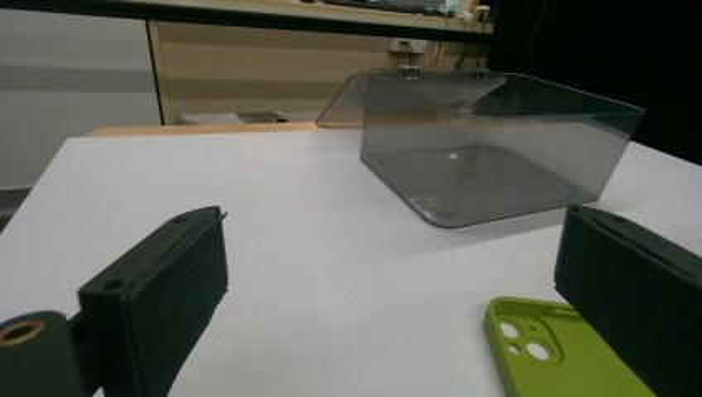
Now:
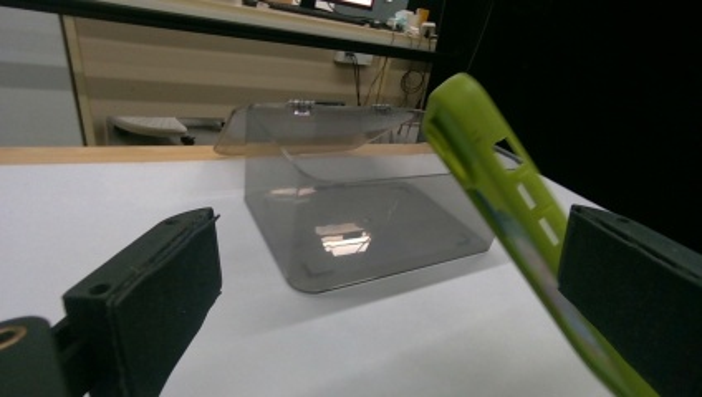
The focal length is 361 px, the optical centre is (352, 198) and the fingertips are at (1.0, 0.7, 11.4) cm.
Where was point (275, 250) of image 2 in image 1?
[404, 195]
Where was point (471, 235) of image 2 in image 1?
[576, 188]
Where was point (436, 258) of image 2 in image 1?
[551, 205]
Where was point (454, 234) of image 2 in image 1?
[560, 186]
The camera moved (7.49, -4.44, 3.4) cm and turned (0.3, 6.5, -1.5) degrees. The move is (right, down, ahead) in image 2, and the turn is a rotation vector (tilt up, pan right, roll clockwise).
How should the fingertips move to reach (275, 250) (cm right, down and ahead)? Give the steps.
In image 1: (404, 195)
Lens distortion: small
Corrected for the turn = (404, 195) rotated by (-0.3, -6.5, 1.5) degrees = (363, 198)
Disparity in x = 363 - 275 = 88 px
Pixels from centre = 363 - 352 = 11 px
Depth = (focal length * move right - pixels from centre * move ahead) / disparity = (361 * 7.49 - 11 * 3.4) / 88 = (2703.89 - 37.4) / 88 = 2666.49 / 88 = 30.3 cm
Right of the camera = (x - centre x) * depth / focal length = (275 - 352) * 30.3 / 361 = -6.5 cm
Down from the camera = (y - centre y) * depth / focal length = (250 - 198) * 30.3 / 361 = 4.4 cm
Offset = (right, down, depth) - fingertips = (-6.5, 4.4, 30.3) - (1.0, 0.7, 11.4) = (-7.5, 3.7, 18.9) cm
Between the fingers? no
